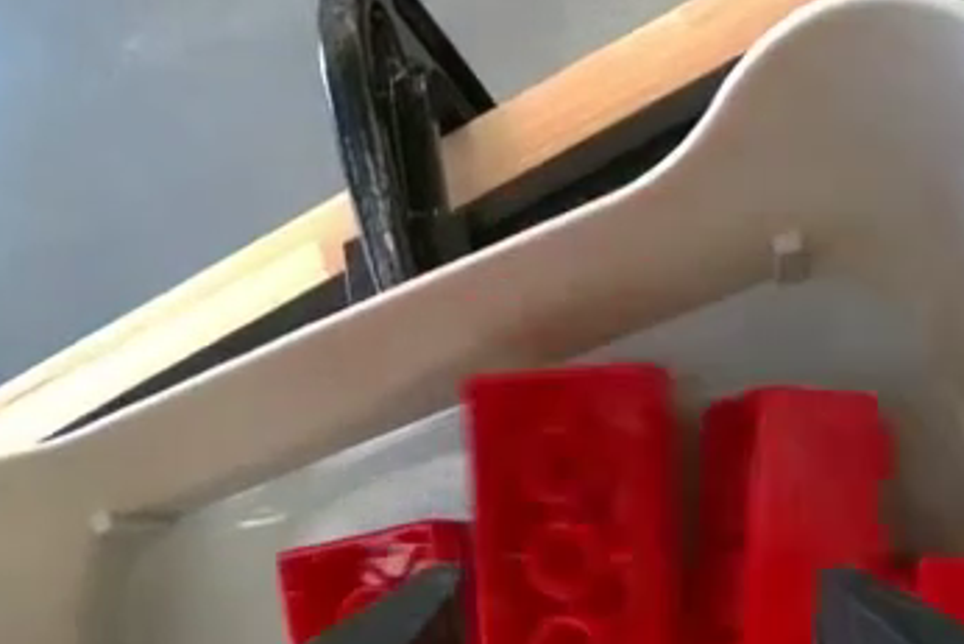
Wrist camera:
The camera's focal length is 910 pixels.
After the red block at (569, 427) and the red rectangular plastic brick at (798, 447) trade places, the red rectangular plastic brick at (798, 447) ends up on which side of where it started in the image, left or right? left
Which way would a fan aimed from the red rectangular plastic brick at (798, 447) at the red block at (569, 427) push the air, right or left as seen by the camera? left
